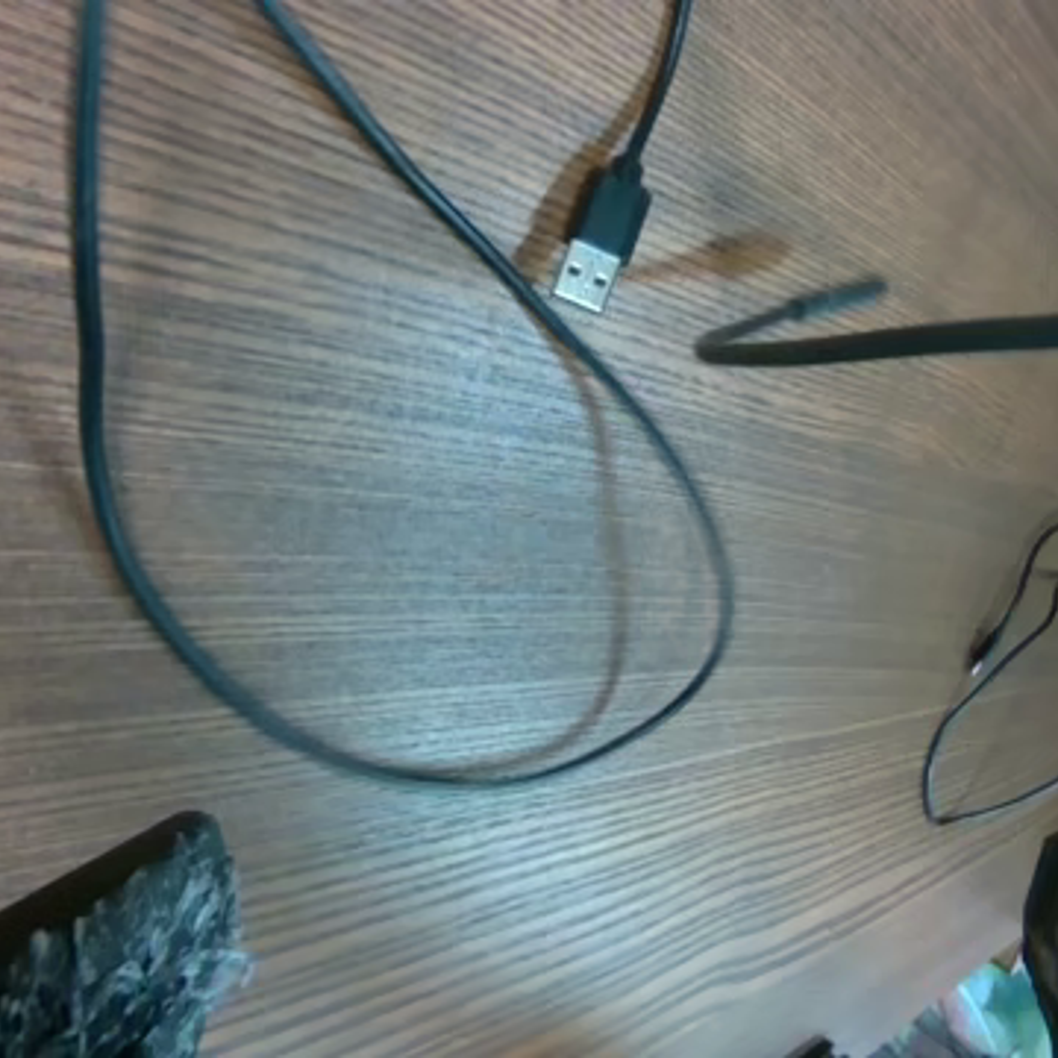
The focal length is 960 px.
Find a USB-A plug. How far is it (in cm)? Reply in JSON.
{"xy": [612, 210], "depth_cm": 20.8}
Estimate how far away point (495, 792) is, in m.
0.263
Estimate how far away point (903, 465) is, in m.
0.362
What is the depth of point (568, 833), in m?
0.295
